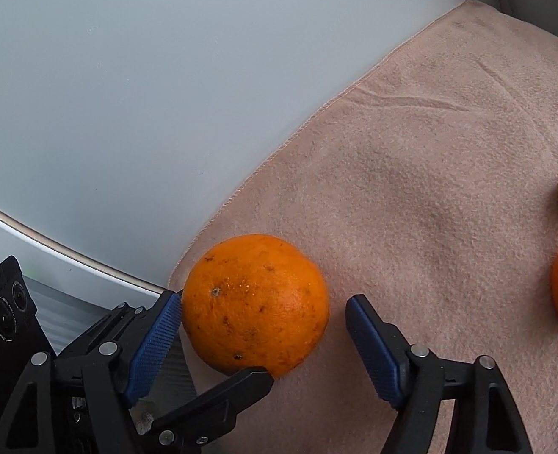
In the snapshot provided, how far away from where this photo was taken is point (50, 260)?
142mm

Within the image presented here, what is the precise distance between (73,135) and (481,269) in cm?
23.1

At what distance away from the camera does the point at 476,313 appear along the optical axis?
8.6 cm

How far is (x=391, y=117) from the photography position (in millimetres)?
157

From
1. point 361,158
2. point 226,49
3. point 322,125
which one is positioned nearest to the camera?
point 226,49

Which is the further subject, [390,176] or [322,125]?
[322,125]

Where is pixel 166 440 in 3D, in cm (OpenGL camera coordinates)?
(-3.9, -7.8, -6.4)

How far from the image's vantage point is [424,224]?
12.0 cm

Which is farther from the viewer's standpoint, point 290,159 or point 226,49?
point 290,159

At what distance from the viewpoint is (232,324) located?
0.324ft

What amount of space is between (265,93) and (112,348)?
16.7 cm

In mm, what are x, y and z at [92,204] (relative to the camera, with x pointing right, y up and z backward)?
(-129, 16, -147)

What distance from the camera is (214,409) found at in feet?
0.259

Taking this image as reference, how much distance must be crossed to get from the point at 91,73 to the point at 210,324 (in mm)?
149

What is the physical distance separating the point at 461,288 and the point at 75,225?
9.40 inches

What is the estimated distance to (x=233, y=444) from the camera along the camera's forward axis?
0.383ft

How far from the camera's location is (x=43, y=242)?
5.38 inches

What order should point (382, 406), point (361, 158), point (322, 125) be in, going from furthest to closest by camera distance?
point (322, 125) → point (361, 158) → point (382, 406)

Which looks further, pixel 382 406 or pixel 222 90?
pixel 222 90

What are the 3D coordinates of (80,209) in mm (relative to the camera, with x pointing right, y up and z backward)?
(-138, 13, -143)

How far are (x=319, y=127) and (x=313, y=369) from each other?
16.0 cm

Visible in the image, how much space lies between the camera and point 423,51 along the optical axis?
0.162 m

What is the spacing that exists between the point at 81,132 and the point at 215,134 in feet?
0.292
